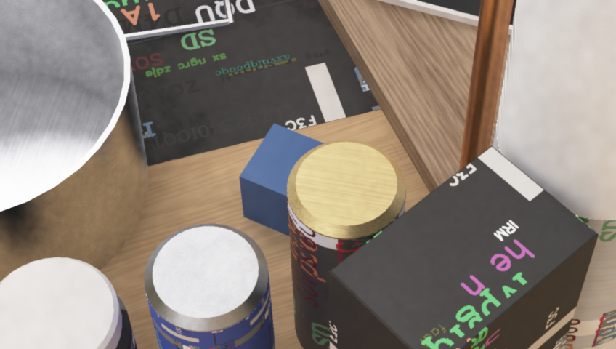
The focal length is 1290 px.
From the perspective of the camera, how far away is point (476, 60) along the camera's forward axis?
57.2 cm

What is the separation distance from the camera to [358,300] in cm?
49.3

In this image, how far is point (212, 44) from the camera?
0.793 meters

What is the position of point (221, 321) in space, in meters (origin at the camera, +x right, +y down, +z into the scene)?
(-0.036, 0.061, 0.533)

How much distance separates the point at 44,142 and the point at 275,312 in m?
0.175

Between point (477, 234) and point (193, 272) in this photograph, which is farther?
point (193, 272)

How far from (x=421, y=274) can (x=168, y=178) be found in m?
0.271

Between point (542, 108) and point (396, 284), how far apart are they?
0.088 meters

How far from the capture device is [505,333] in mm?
505

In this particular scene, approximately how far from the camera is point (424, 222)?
51.2 centimetres

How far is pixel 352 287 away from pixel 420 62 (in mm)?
290

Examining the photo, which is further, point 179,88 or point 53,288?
point 179,88

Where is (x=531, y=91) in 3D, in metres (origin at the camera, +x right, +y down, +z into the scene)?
(0.086, -0.032, 0.497)

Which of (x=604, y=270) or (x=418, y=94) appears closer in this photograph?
(x=604, y=270)

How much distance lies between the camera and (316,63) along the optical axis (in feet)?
2.567

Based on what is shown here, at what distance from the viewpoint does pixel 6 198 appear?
725 mm

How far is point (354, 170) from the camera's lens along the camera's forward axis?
573mm
